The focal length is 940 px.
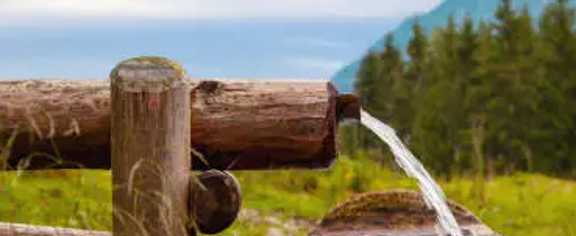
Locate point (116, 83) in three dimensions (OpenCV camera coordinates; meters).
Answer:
(-0.74, -0.15, 4.13)

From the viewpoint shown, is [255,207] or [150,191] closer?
[150,191]

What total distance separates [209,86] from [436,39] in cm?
5769

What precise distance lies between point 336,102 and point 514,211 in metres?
7.62

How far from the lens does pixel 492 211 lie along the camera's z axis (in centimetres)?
1156

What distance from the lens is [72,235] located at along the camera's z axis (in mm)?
6810

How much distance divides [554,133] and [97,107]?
154 ft

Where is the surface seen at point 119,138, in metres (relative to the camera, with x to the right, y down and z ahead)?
(-0.73, 0.09, 4.13)

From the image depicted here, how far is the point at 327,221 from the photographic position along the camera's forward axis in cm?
705

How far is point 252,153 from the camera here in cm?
434

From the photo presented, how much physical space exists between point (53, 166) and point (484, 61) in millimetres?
49717

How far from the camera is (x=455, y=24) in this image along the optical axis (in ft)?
199

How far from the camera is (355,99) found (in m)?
4.55

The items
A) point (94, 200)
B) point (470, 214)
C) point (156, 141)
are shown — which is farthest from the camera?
point (94, 200)

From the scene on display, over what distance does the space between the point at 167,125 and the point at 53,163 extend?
0.73 metres

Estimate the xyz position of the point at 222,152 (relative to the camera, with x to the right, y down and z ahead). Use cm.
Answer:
(-30, 16, 437)

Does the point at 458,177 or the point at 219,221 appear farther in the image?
the point at 458,177

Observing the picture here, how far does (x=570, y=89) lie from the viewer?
48424mm

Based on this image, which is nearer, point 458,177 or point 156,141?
point 156,141

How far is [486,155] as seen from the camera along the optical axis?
5360cm

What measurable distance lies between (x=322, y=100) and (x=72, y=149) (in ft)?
3.85

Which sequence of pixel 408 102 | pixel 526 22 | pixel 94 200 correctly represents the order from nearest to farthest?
pixel 94 200, pixel 526 22, pixel 408 102

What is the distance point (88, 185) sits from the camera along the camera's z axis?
37.8 ft
